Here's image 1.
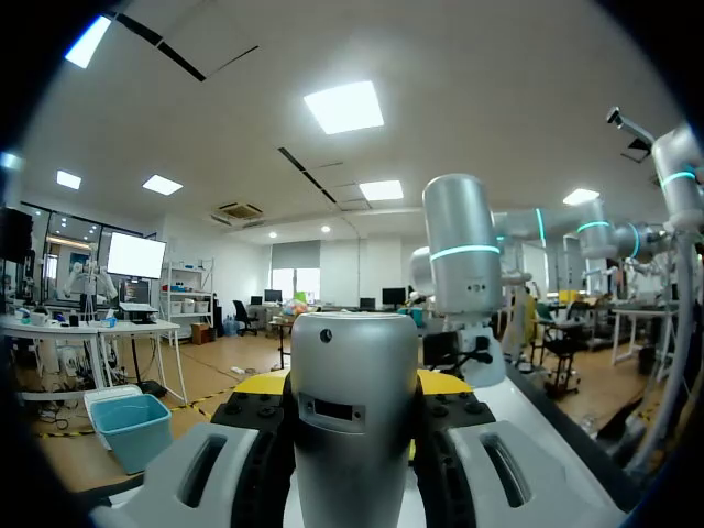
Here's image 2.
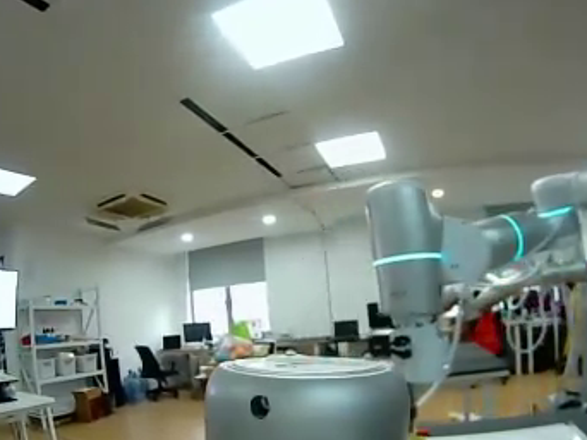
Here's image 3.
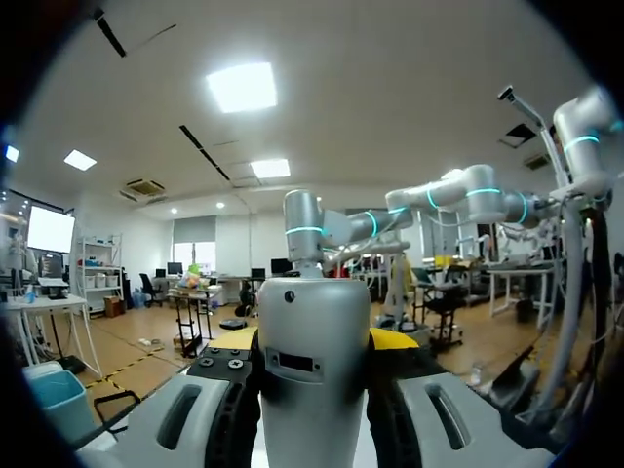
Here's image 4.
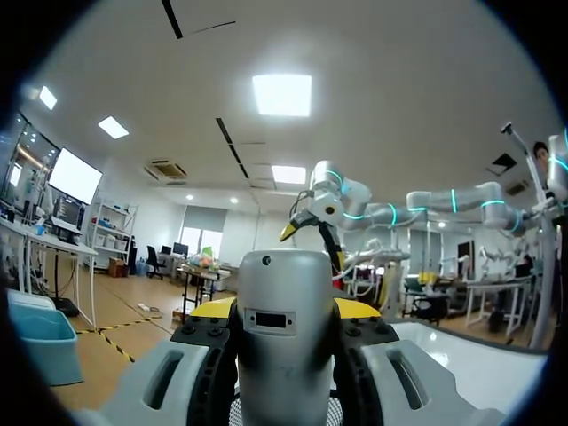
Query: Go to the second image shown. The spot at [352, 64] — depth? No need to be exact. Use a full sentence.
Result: The camera sees the spot at [352, 64] at a depth of 2.3m.
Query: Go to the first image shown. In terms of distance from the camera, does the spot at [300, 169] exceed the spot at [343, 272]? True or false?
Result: False.
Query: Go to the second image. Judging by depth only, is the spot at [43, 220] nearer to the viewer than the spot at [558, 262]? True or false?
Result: False.
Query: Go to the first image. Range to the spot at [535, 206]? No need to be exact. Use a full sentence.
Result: The distance between the lens and the spot at [535, 206] is 3.3m.
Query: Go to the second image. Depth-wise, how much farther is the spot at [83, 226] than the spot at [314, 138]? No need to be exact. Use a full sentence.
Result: Relative to the spot at [314, 138], the spot at [83, 226] is further back by 1.2m.
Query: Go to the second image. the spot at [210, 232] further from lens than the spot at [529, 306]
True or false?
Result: True.
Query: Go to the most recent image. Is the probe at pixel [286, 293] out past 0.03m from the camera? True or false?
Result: True.
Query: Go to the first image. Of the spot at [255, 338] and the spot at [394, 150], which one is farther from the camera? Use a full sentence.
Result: Between the spot at [394, 150] and the spot at [255, 338], the one lying at greater depth is the spot at [255, 338].
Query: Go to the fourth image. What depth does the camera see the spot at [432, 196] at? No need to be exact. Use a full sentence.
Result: The distance from the camera to the spot at [432, 196] comes out to 0.6m.
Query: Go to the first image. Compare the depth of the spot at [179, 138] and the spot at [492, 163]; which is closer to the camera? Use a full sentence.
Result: Looking at the spot at [179, 138] and the spot at [492, 163], the camera sits closer to the spot at [179, 138].
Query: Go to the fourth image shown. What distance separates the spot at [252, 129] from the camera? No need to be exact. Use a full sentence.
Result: Looking through the camera, the spot at [252, 129] is about 2.3m away.
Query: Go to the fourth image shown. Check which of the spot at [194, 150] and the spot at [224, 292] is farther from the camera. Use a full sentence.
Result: Depth comparison of the spot at [194, 150] and the spot at [224, 292]: the farther is the spot at [224, 292].
